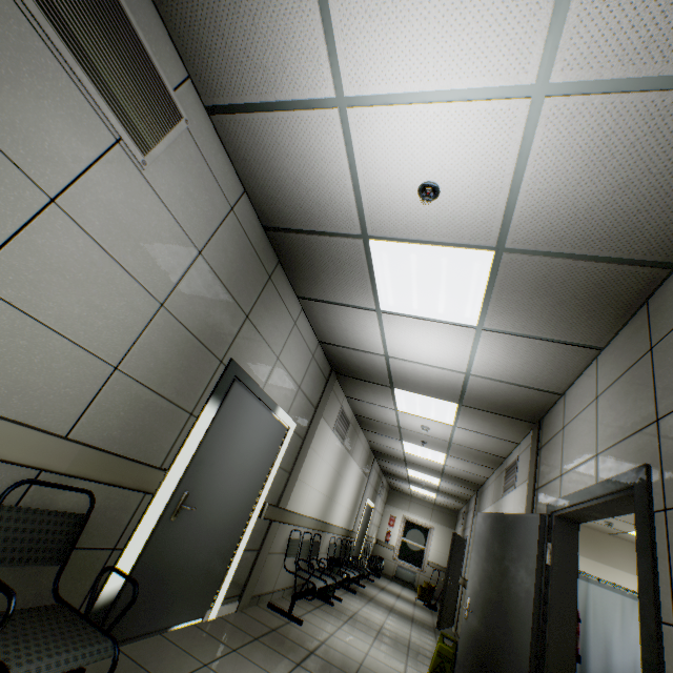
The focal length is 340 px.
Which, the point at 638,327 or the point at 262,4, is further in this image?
the point at 638,327

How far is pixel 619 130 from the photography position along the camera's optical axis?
62.2 inches

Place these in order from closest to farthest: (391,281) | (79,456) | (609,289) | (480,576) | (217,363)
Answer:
1. (79,456)
2. (609,289)
3. (217,363)
4. (391,281)
5. (480,576)

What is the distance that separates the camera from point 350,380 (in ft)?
18.2

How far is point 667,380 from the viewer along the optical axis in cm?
192

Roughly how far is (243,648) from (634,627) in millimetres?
5068

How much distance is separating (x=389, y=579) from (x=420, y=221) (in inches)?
606

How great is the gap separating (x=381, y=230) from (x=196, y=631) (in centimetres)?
398

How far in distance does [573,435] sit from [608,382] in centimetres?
76

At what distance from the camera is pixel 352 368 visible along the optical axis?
512 centimetres

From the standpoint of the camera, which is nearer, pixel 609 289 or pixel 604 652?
pixel 609 289

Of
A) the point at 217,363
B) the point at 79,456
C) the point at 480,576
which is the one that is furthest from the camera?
the point at 480,576

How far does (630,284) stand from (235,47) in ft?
9.33

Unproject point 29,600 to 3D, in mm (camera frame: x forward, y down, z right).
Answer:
(1839, 1445, -1675)

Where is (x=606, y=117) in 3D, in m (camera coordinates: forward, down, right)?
(1.56, -1.01, 1.25)

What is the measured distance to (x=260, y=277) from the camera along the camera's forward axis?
3.21 metres

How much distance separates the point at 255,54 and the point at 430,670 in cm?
607

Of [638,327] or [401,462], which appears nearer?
[638,327]

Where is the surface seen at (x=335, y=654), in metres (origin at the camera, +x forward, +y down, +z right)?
(3.95, 3.73, -0.01)

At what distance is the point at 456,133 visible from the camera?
1.84 m

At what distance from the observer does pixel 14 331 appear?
1548mm

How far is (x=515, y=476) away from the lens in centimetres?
511

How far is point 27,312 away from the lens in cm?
158
